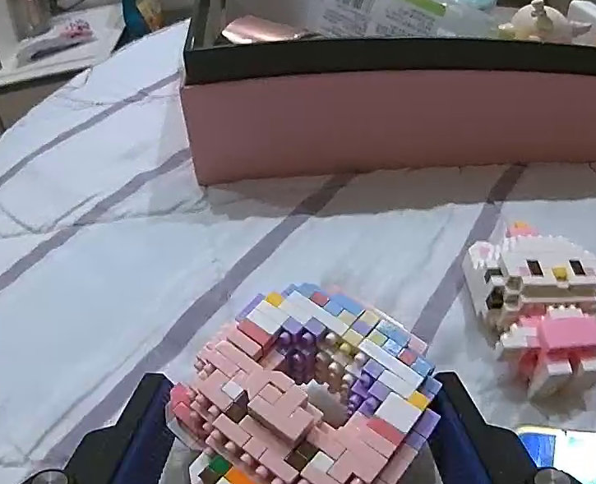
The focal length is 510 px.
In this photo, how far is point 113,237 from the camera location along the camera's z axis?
0.18 m

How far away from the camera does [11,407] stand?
0.416 ft

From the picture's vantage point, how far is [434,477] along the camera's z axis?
0.376 ft

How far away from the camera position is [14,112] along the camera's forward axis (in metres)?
0.97

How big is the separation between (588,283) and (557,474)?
79 mm

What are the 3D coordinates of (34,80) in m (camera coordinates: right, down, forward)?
(-0.552, -0.343, 0.927)

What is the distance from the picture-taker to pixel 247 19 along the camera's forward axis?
0.22 metres

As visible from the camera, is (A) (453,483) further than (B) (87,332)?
No

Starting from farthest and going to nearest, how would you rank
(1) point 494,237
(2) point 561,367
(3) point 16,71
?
(3) point 16,71
(1) point 494,237
(2) point 561,367

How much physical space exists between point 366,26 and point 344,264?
0.375 feet

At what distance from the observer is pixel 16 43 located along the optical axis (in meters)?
1.04

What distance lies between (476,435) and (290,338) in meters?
0.04

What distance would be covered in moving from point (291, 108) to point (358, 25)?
68 millimetres

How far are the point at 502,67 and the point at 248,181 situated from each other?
0.11m

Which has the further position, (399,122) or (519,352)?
(399,122)

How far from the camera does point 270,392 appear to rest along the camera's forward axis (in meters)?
0.09

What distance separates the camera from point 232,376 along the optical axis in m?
0.10

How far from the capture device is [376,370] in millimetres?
97

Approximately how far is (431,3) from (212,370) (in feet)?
0.55

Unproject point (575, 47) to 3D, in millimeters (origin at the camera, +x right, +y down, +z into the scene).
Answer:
(111, -79, 171)

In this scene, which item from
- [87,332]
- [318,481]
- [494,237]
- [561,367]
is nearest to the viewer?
[318,481]

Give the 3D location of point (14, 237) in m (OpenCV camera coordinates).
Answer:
(-0.112, -0.002, 0.179)
